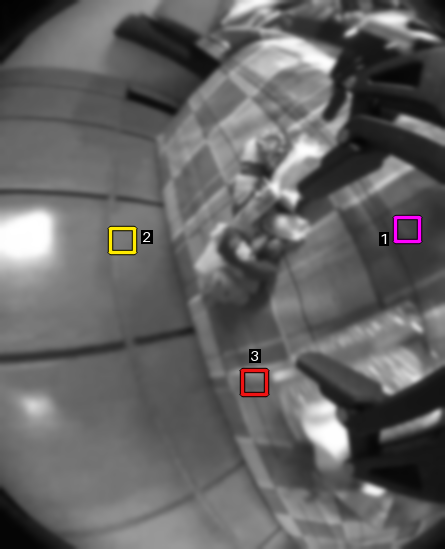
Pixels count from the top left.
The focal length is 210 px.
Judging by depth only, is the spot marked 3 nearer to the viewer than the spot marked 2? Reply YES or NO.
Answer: YES
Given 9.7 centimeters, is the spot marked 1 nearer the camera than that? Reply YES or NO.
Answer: NO
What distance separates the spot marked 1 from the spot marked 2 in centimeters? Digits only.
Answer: 55.8
